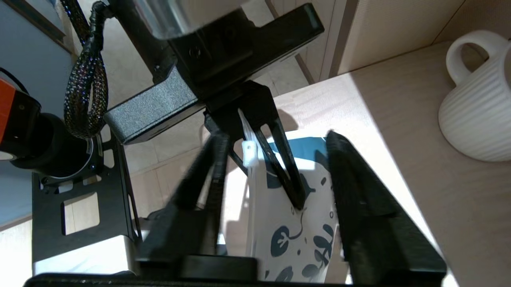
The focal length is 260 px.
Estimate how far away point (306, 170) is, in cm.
14.8
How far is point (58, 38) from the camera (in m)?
1.330
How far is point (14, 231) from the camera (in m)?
1.123
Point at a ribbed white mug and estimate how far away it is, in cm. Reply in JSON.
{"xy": [474, 113], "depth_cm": 23.0}
